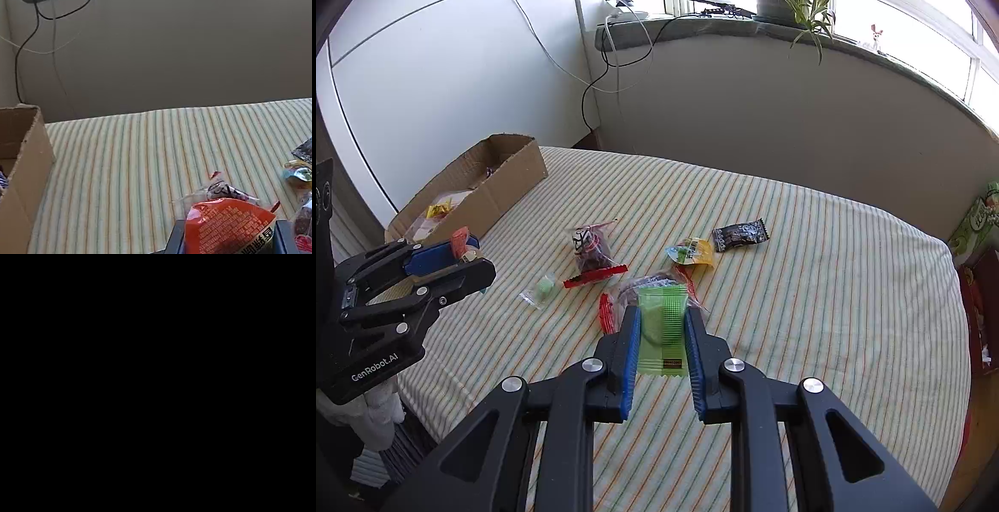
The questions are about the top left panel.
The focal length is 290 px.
For the orange-red snack packet at pixel <231, 242> and the surface at <259, 169>, whose distance to the camera is larger? the surface at <259, 169>
For the surface at <180, 150> and the surface at <37, 34>, whose distance to the camera is larger? the surface at <37, 34>
For the surface at <2, 57> and the surface at <144, 173>, whose distance to the camera is larger? the surface at <2, 57>
